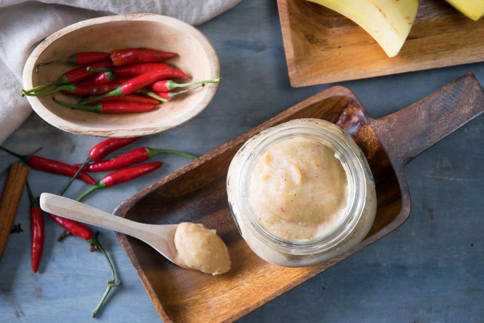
<question>Report the depth value at the scattered chili pepper at [130, 159].</question>
<answer>The scattered chili pepper at [130, 159] is at a depth of 16.5 inches.</answer>
<question>What's the z-distance of the wooden oval bowl at [117, 39] from the camera?</question>
<answer>The depth of the wooden oval bowl at [117, 39] is 15.8 inches.</answer>
<question>Estimate depth: the surface at [129, 48].</question>
<answer>The surface at [129, 48] is at a depth of 16.0 inches.</answer>
<question>Does the wooden spoon at [113, 223] sit beyond the 30 inches mark from the camera?</question>
<answer>no</answer>
<question>Depth estimate for the surface at [256, 156], please.</question>
<answer>From where the picture was taken, the surface at [256, 156] is about 13.6 inches away.</answer>
